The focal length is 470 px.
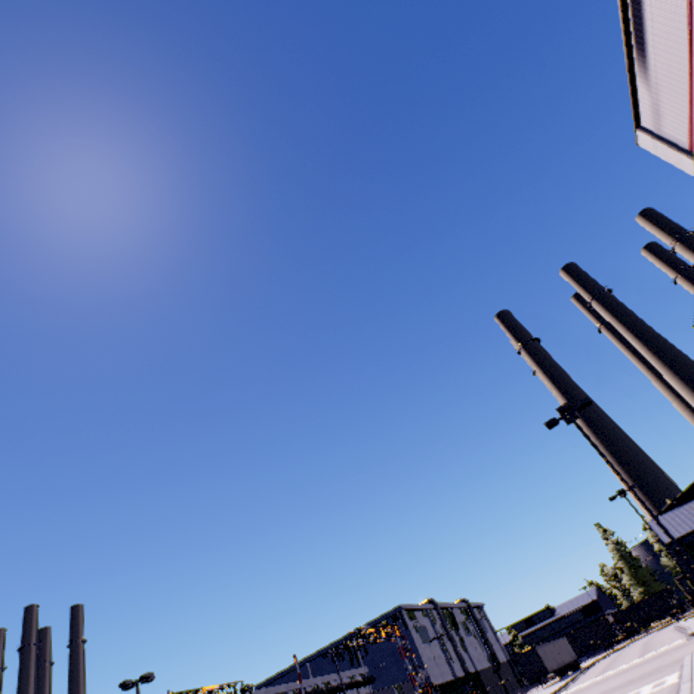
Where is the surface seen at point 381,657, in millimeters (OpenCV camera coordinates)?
(4441, 48158, 78178)

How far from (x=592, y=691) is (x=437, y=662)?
5677 cm

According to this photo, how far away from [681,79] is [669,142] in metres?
3.25

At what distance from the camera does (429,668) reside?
76.2m

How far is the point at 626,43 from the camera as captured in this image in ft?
52.5

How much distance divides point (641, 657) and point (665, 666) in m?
17.1

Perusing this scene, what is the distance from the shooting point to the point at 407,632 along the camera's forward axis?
77113 mm

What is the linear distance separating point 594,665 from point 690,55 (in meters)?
72.9

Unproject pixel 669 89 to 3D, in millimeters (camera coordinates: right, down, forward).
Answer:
(10576, -8691, 16269)

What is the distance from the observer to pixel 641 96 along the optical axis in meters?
17.8

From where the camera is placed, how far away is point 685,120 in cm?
1676

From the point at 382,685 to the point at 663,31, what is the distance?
286 ft

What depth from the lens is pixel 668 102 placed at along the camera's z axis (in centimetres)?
1683

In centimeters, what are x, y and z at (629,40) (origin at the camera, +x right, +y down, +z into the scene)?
(920, -1025, 1595)

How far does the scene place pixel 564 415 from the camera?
25.1 meters

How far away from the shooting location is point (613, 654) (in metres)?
69.8

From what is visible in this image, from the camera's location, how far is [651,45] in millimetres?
15412

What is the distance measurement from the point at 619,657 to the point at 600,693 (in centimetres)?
3430
